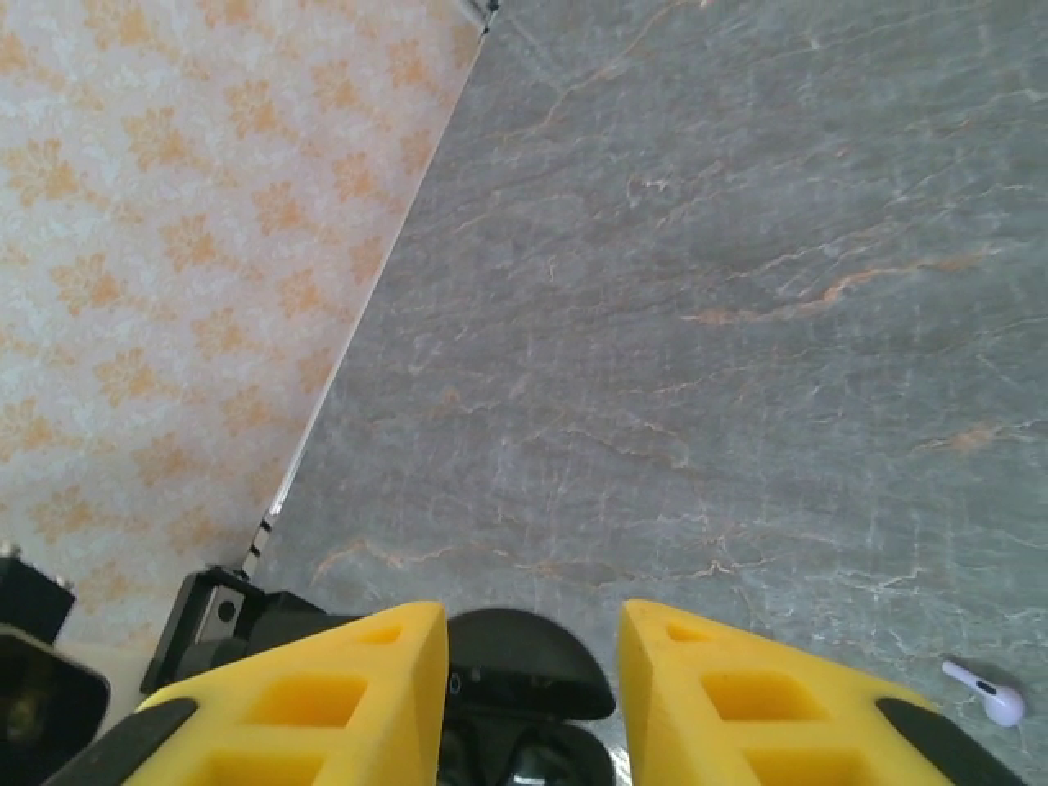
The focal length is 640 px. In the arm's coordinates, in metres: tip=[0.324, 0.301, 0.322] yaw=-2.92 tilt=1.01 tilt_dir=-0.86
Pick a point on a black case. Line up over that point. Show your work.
Black case: at (526, 678)
Spot straight below the gripper: (894, 645)
Gap right in the image ≈ -0.024 m
Gap up in the image ≈ -0.008 m
Image right, in the arm's axes = (cos(yaw), sin(yaw)) = (cos(-2.92), sin(-2.92)) = (-0.976, -0.220)
Image up, in the arm's axes = (-sin(yaw), cos(yaw)) = (0.220, -0.976)
Move = gap right * image right + gap up * image up = -0.024 * (-0.976, -0.220) + (-0.008) * (0.220, -0.976) = (0.022, 0.013) m
Target = tip + move = (0.324, 0.301) + (0.022, 0.013) = (0.346, 0.314) m
Length of the move = sqrt(0.022^2 + 0.013^2) = 0.026 m
Lined up before moving (within 0.02 m)? 0.026 >= 0.02, so no
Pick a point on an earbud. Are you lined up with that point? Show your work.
Earbud: at (1006, 708)
Spot straight below the gripper: (894, 645)
Gap right in the image ≈ 0.040 m
Gap up in the image ≈ -0.025 m
Image right, in the arm's axes = (cos(yaw), sin(yaw)) = (cos(-2.92), sin(-2.92)) = (-0.976, -0.220)
Image up, in the arm's axes = (-sin(yaw), cos(yaw)) = (0.220, -0.976)
Move = gap right * image right + gap up * image up = 0.040 * (-0.976, -0.220) + (-0.025) * (0.220, -0.976) = (-0.045, 0.016) m
Target = tip + move = (0.324, 0.301) + (-0.045, 0.016) = (0.279, 0.317) m
Length of the move = sqrt((-0.045)^2 + 0.016^2) = 0.048 m
Lined up (within 0.02 m)? 0.048 >= 0.02, so no
